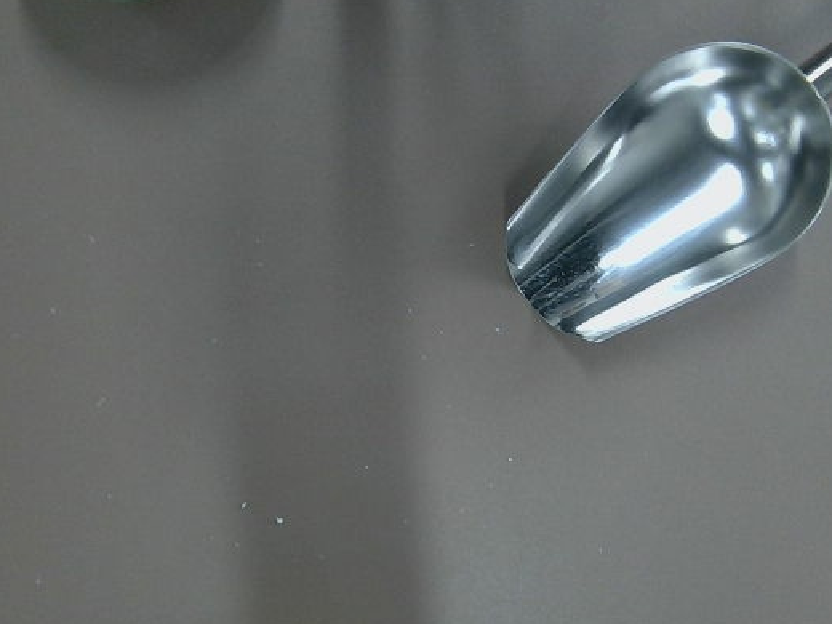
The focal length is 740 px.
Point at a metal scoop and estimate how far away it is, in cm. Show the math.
Position in the image: (677, 189)
Opposite edges: (700, 45), (796, 239)
Span in pixels = √((796 − 700)² + (239 − 45)²) = 216 px
Real span ≈ 9.2 cm
Distance from the camera = focal length × real span / span in pixels = 740 × 9.2 / 216 = 31.5 cm
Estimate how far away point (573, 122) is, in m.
0.355
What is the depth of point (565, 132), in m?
0.355
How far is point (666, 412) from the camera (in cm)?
35.3
